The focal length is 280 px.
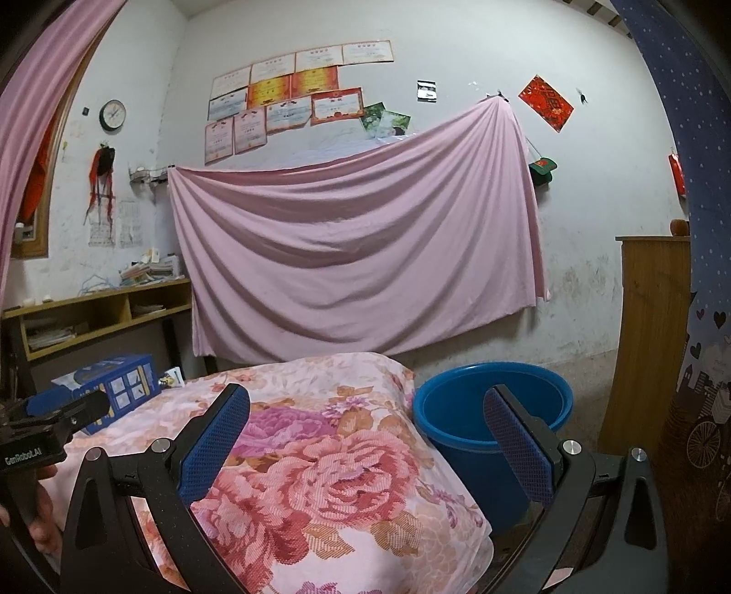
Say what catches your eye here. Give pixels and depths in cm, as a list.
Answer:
- blue bucket [457,439]: 30.4 cm

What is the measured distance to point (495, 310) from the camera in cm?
122.3

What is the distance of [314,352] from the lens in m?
1.266

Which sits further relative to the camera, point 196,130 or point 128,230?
point 196,130

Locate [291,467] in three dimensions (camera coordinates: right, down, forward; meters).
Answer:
(-0.064, 0.146, 0.215)

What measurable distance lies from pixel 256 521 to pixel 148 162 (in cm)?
193.4

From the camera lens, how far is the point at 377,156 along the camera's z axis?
1176 mm

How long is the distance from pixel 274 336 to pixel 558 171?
174.0 centimetres

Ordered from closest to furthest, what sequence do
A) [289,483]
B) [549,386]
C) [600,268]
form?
[289,483] < [549,386] < [600,268]

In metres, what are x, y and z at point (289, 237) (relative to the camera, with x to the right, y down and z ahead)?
(-0.336, -0.307, 1.243)

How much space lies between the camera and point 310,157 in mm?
1230

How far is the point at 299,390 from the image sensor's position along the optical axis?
440mm

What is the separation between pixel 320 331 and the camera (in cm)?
125.6

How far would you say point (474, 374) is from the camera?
50.9 centimetres

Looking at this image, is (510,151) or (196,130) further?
(196,130)

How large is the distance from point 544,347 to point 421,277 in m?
0.826

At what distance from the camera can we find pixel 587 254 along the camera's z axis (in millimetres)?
1204

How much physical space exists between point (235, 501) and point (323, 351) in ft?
3.630
